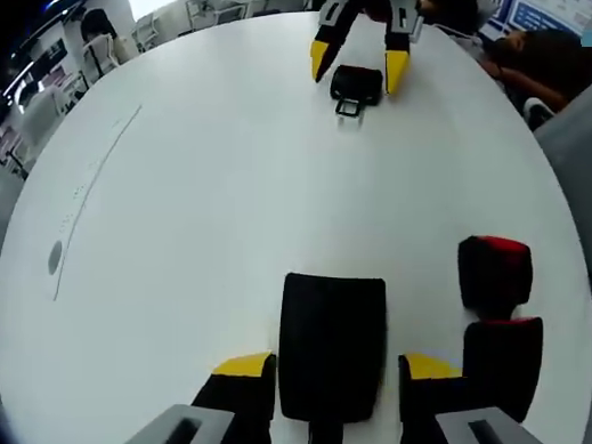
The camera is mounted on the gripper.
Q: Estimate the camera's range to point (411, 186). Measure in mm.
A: 166
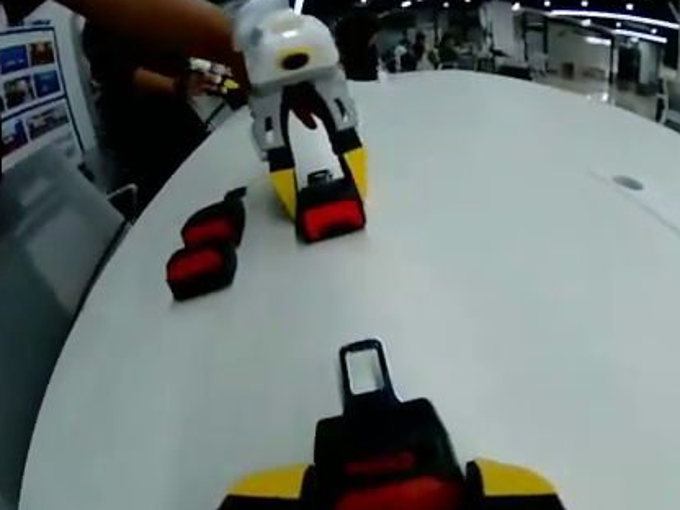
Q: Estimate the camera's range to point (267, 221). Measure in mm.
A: 324
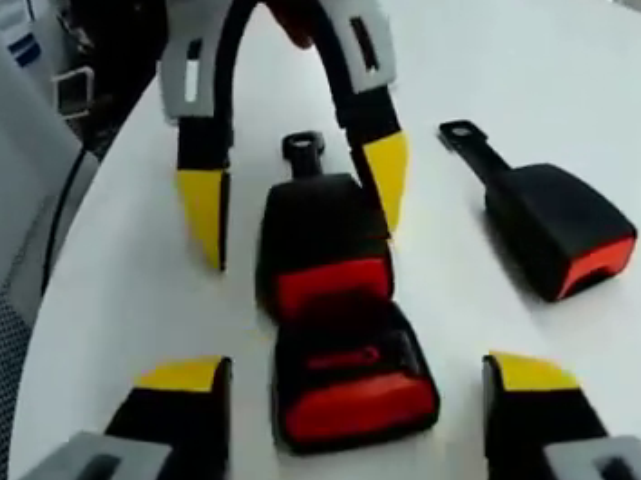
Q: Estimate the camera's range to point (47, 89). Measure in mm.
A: 1397
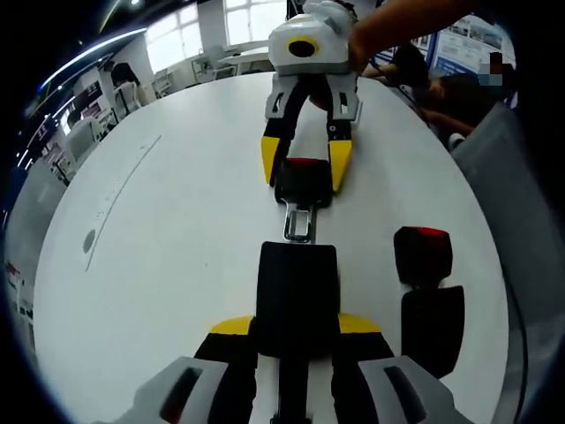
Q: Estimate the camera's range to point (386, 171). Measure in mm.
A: 200
